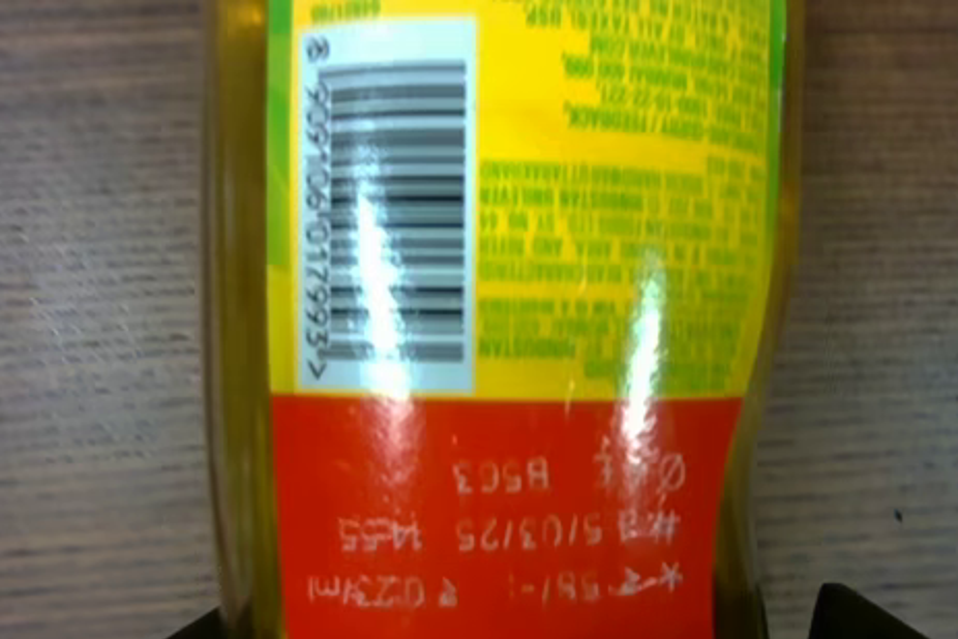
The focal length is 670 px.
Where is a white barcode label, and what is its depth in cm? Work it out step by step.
Position in the image: (385, 112)
Opposite edges: (298, 206), (474, 206)
Span in the image = 474 - 298 = 176 px
Real span ≈ 1.5 cm
Depth = focal length * real span / span in the image = 670 * 1.5 / 176 = 5.7 cm
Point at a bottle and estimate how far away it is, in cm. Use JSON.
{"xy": [501, 166], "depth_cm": 5.4}
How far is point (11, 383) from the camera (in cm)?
9.9
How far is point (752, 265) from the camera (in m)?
0.06
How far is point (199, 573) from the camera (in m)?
0.10
